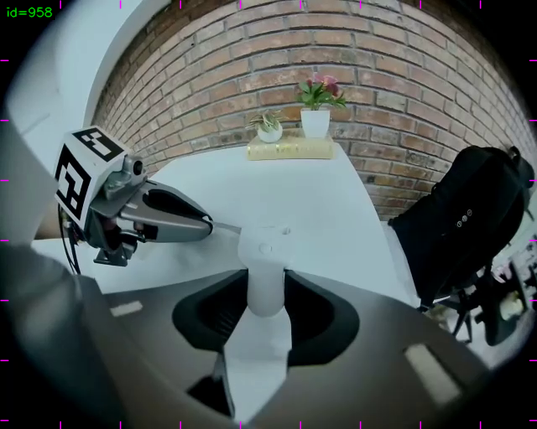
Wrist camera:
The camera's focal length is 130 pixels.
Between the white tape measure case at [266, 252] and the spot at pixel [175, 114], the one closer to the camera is the white tape measure case at [266, 252].
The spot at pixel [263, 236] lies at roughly 11.9 cm from the camera.
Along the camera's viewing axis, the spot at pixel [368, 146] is 35.0 cm out.
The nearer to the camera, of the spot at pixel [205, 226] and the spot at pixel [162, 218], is the spot at pixel [162, 218].
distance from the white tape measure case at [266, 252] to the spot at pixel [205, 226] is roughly 8.3 cm
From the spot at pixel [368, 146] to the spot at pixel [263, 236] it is 48.5 cm.
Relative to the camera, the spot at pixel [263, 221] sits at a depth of 18.6 cm.
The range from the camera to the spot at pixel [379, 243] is 12.9 cm.
